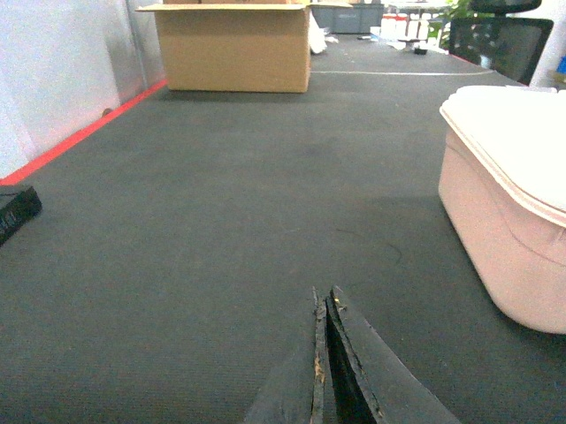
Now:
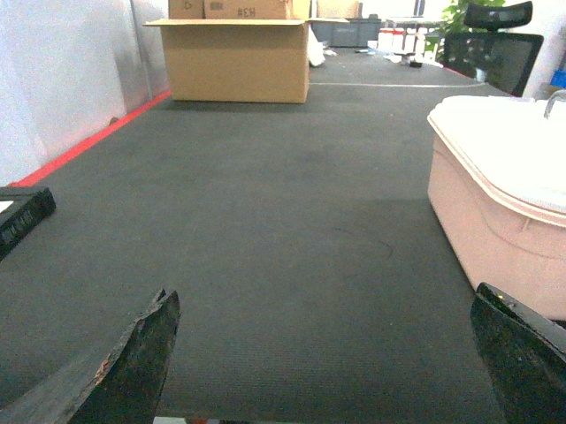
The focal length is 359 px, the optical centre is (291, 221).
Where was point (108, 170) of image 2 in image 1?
[99, 166]
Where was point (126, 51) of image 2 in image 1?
[119, 38]
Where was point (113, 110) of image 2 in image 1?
[106, 101]
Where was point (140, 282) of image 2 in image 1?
[129, 291]
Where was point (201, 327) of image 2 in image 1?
[195, 343]
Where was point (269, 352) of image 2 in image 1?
[269, 372]
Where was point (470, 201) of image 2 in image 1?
[489, 204]
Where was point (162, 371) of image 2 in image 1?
on the gripper
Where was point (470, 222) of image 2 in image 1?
[488, 226]
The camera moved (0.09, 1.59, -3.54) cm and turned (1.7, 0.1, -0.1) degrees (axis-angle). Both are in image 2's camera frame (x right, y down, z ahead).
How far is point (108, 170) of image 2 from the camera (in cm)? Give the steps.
Match in image 1: (99, 166)
Lens distortion: small
Corrected for the turn = (99, 166) rotated by (-1.7, -0.1, 0.1) degrees = (99, 176)
Disparity in x = 99 − 108 = -9 px, too small to triangulate
Depth by eye ≈ 72.2 cm
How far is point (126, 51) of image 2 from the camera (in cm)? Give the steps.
Match in image 1: (119, 38)
Lens distortion: small
Corrected for the turn = (119, 38) rotated by (-1.7, -0.1, 0.1) degrees = (121, 51)
Disparity in x = 121 − 126 = -5 px, too small to triangulate
Depth by eye ≈ 109.7 cm
